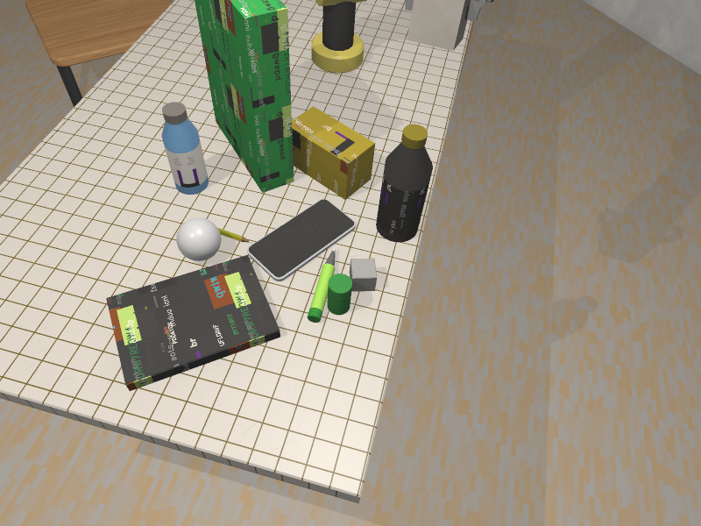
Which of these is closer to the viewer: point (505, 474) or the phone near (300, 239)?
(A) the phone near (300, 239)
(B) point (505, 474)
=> (A) the phone near (300, 239)
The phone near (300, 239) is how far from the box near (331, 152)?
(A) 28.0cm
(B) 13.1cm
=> (B) 13.1cm
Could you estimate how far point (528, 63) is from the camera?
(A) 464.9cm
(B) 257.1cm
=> (B) 257.1cm
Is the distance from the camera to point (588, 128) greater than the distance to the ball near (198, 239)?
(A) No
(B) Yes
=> (B) Yes
